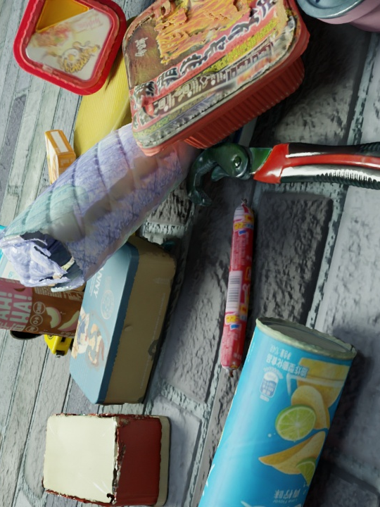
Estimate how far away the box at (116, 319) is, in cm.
66.5
